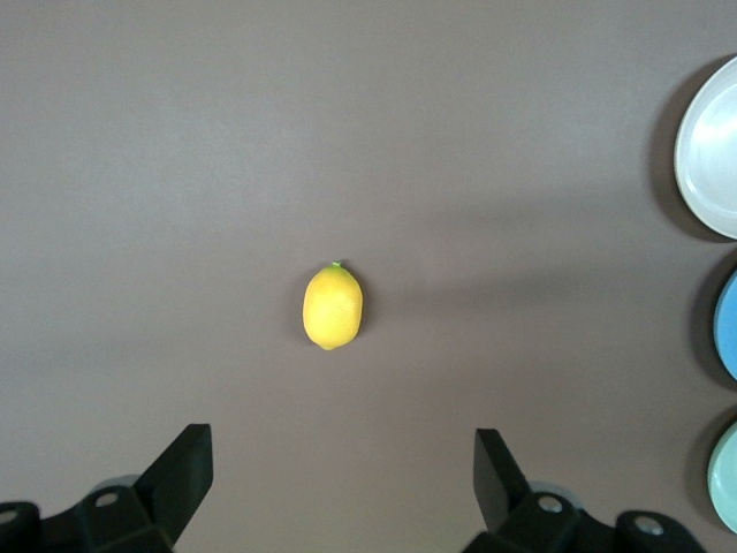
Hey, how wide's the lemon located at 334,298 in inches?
2.4 inches
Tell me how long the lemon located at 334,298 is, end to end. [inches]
3.5 inches
